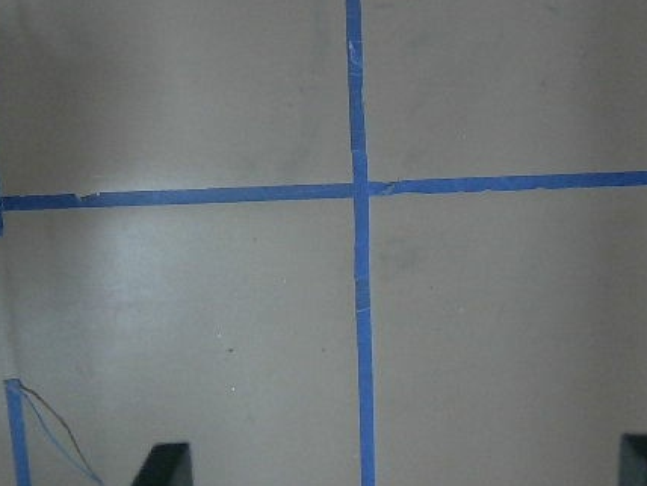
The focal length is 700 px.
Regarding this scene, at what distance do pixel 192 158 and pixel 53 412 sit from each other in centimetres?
20.7

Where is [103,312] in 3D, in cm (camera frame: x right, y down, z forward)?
(-15.1, 4.7, 49.4)

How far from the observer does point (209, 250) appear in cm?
48.4

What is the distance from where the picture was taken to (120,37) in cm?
45.2

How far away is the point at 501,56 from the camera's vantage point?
45.4 cm

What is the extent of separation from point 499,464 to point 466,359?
8.5cm

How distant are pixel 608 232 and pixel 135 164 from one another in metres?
0.33

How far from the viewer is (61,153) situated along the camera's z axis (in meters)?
0.47

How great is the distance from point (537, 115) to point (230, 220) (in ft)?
0.72

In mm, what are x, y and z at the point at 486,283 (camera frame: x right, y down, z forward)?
(113, 28, 488)

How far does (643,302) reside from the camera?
49.1 cm

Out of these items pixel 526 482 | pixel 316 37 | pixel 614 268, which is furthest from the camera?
pixel 526 482

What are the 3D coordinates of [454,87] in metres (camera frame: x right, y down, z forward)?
(0.087, -0.103, 0.458)

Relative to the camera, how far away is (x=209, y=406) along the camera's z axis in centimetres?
50.9

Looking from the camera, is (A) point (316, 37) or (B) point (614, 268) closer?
(A) point (316, 37)

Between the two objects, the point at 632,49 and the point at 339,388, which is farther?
the point at 339,388

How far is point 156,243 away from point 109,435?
0.475ft

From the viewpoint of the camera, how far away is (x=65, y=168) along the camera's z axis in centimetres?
47.1

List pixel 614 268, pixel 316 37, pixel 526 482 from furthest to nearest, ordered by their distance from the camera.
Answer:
1. pixel 526 482
2. pixel 614 268
3. pixel 316 37

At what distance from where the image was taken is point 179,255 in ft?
1.59

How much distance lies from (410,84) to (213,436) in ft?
0.93

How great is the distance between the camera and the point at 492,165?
0.47m
